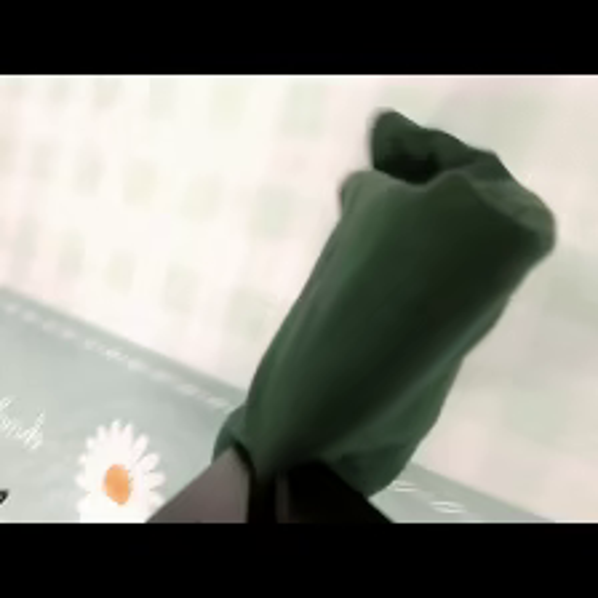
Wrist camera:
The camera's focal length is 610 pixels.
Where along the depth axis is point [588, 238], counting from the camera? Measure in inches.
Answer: 14.0 in
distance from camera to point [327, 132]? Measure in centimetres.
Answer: 45.2 cm
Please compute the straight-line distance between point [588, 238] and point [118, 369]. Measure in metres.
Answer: 0.421 m
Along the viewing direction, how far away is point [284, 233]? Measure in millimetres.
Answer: 482 mm
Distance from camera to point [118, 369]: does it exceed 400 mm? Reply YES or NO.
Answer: YES
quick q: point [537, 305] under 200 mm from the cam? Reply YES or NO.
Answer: NO
